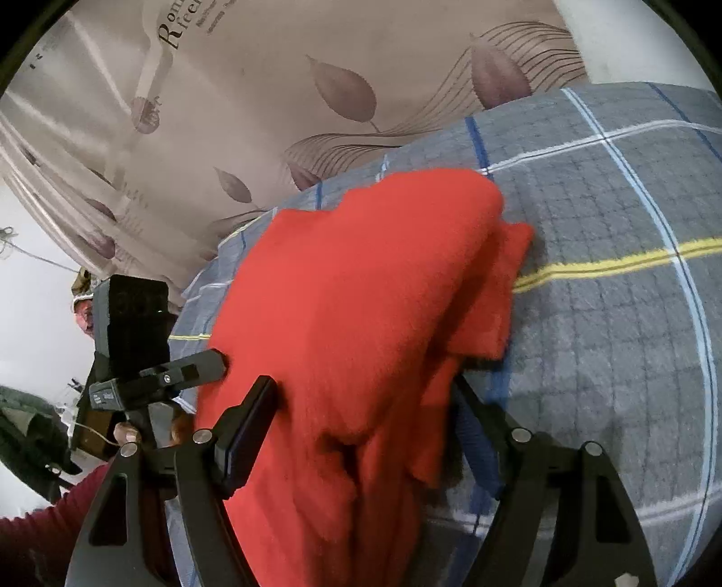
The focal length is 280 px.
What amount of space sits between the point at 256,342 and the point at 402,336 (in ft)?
0.280

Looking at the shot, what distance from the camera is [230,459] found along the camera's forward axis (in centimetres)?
6.4

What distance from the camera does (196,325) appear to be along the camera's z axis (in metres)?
0.461

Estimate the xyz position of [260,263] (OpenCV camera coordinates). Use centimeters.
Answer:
(-7.1, -3.1, 18.9)

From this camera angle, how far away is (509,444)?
64 mm

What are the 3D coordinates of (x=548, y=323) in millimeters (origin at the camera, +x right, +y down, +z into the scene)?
(84, 8, 102)

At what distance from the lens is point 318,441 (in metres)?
0.085

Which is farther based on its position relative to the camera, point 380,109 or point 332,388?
point 380,109

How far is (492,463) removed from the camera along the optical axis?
0.062 metres

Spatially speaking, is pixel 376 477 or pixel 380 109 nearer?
pixel 376 477

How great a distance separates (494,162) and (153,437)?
1.176ft

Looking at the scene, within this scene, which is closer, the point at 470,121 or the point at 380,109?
the point at 470,121

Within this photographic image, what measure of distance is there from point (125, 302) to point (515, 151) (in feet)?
1.085

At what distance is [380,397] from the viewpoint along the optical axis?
8.6cm

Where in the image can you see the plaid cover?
[609, 316]

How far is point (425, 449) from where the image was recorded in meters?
0.093

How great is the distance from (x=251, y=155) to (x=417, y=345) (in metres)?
0.382

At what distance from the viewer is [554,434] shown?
0.257 feet
